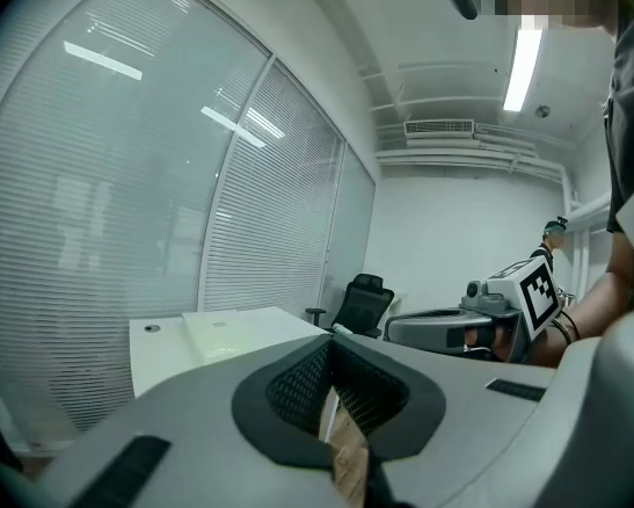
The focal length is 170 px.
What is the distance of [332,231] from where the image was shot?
5.329ft

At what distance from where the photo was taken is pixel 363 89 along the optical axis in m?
1.664

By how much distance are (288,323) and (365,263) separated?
177.1 centimetres

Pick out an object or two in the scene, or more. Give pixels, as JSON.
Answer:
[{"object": "table", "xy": [165, 356]}]

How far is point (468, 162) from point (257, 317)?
2.771 m

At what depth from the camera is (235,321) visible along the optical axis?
776mm

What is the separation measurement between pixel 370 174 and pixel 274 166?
1586 millimetres

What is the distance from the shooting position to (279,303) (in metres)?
1.211

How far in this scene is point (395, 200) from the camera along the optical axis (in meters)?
2.337

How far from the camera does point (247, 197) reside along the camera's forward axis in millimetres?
904

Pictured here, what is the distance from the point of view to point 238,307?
0.942 m

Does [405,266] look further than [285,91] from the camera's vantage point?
Yes

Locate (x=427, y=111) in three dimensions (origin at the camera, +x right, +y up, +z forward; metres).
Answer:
(1.466, 1.933, 1.704)

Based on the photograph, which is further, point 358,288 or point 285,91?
point 358,288

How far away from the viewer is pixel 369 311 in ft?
5.093

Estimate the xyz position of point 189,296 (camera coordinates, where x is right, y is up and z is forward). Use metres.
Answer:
(-0.598, -0.199, 0.716)

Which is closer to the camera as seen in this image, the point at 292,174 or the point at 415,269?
the point at 292,174

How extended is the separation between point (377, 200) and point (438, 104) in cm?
159.1
